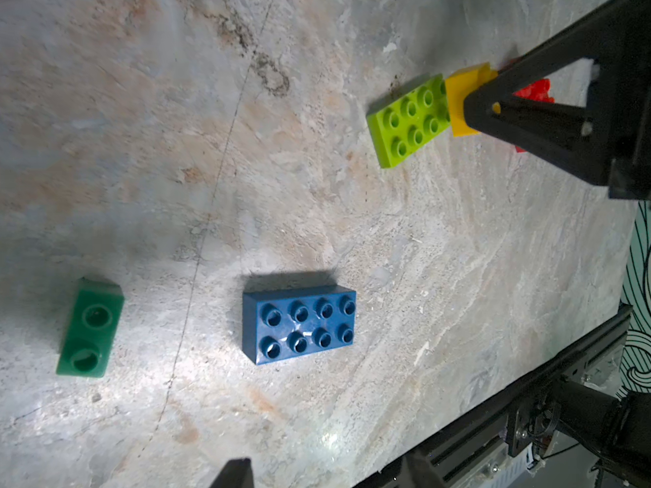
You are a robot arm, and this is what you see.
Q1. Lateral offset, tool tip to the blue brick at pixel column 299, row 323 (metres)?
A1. Left 0.014 m.

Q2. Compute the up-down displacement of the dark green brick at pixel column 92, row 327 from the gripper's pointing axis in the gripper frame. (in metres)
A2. Up 0.021 m.

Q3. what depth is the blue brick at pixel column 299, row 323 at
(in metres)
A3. Approximately 0.177 m.

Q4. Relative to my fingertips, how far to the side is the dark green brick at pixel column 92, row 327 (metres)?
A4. Left 0.084 m.

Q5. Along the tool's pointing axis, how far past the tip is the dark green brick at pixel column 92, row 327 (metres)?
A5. Approximately 0.039 m.

